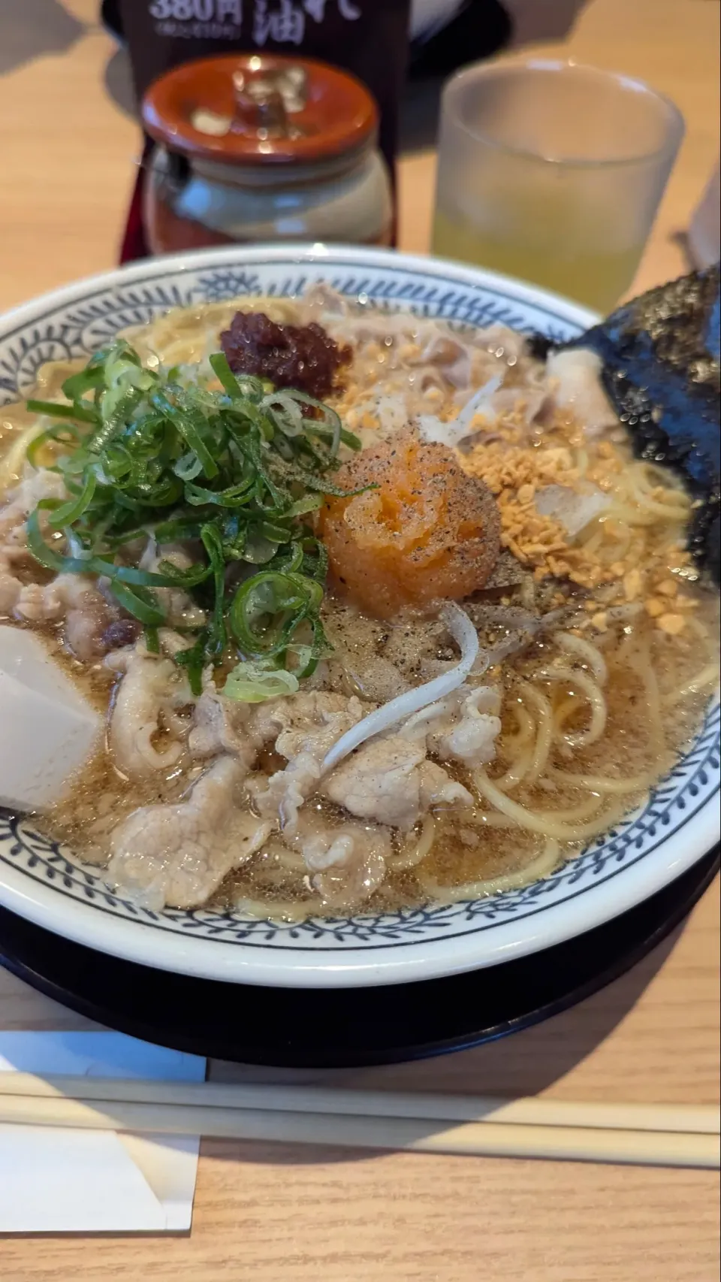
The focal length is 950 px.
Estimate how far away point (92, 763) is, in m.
0.202
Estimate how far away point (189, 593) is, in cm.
21.4
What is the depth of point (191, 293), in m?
0.294
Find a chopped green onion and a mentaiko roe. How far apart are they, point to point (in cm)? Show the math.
Chopped green onion: at (199, 504), depth ≈ 20.9 cm
Mentaiko roe: at (408, 528), depth ≈ 21.2 cm
Offset in the image plane ≈ 4.7 cm
Depth offset = 21.2 − 20.9 = 0.3 cm
Distance = √(offset in the image plane² + depth offset²) = √(4.7² + 0.3²) = 4.7 cm
